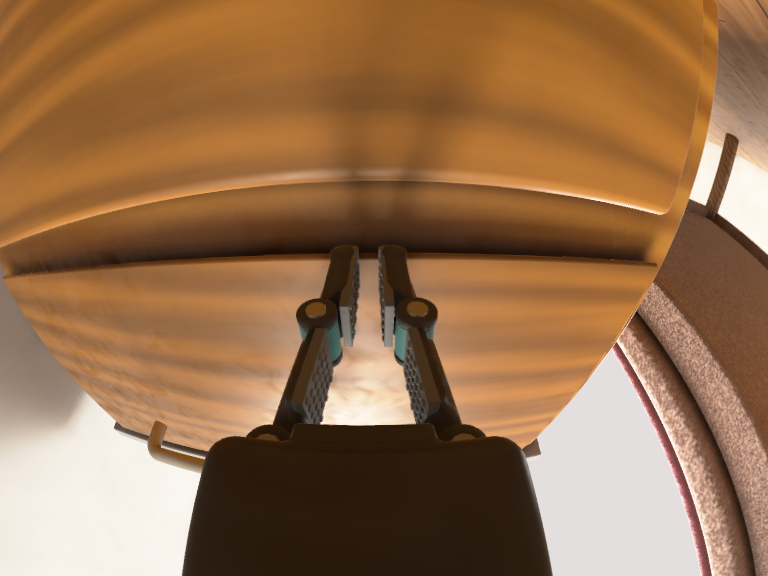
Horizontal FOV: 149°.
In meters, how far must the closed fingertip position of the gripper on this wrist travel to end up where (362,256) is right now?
0.02

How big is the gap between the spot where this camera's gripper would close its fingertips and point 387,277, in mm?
19

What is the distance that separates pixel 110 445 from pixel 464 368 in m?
0.83

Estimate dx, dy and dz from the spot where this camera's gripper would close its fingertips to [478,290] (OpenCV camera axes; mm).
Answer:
(64, 4, 34)

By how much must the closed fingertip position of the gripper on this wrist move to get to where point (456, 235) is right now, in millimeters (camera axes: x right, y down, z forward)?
(49, -28, 30)

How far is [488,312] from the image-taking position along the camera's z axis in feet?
0.60

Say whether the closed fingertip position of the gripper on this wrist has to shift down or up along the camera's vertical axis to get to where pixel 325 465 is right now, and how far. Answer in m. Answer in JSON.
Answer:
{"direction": "down", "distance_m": 0.036}

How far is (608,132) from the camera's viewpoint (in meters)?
0.10

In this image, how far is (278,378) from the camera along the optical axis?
0.22 m

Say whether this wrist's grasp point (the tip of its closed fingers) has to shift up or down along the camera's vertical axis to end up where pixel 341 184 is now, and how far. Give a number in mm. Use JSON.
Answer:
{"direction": "up", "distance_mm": 52}

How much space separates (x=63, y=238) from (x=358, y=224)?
0.27 meters

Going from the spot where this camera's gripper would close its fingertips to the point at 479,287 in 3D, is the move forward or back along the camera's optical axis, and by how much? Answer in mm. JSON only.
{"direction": "forward", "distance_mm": 33}

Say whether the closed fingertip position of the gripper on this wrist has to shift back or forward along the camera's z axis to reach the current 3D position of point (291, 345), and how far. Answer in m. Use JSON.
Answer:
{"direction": "forward", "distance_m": 0.060}

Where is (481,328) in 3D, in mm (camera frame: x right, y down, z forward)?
(66, 28, 191)

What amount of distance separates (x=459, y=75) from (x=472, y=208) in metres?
0.08

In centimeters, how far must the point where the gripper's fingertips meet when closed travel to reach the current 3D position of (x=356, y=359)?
9.0

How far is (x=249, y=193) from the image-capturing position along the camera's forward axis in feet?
0.47

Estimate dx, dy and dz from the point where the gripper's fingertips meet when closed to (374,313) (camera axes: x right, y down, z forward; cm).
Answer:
(0.1, 1.8, 4.3)

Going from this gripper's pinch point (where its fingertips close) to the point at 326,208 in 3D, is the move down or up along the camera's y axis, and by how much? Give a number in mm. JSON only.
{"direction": "up", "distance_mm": 41}

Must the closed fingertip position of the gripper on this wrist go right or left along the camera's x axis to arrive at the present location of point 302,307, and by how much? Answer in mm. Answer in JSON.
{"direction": "left", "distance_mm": 22}
